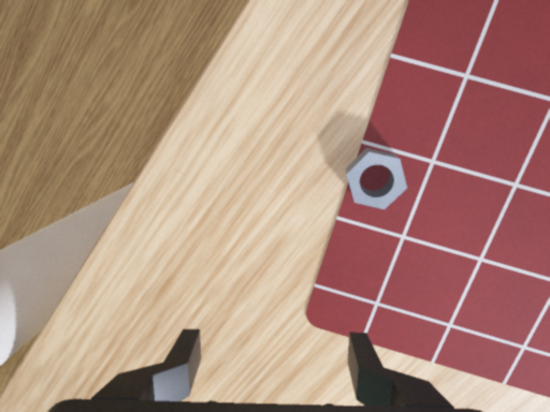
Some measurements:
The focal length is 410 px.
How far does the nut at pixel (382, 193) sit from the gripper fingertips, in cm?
12.5

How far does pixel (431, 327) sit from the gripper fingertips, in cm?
16.4

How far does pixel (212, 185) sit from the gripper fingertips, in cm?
13.7

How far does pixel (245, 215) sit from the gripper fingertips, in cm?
12.5

